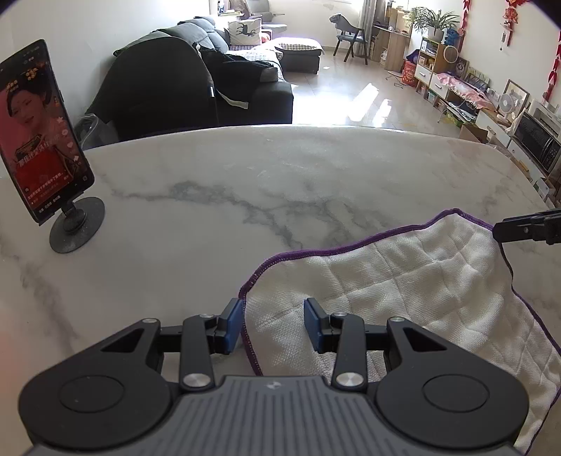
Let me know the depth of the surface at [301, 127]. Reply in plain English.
The distance between the lens and the surface at [301, 127] is 34.6 cm.
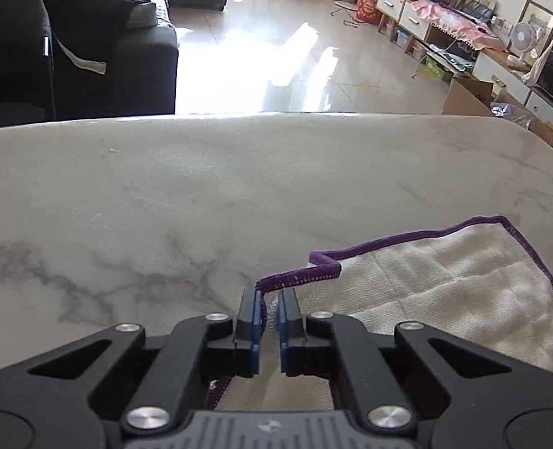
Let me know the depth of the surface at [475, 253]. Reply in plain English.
The distance between the lens and the surface at [475, 253] is 27.5 cm.
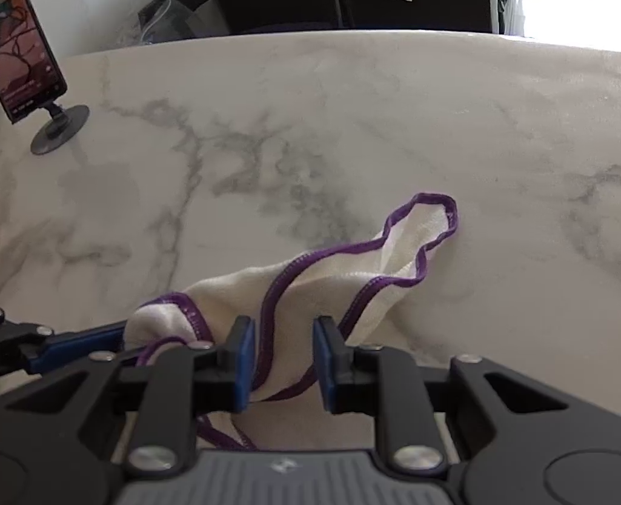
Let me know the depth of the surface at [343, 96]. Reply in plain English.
The distance between the lens and the surface at [343, 96] is 33.9 cm.
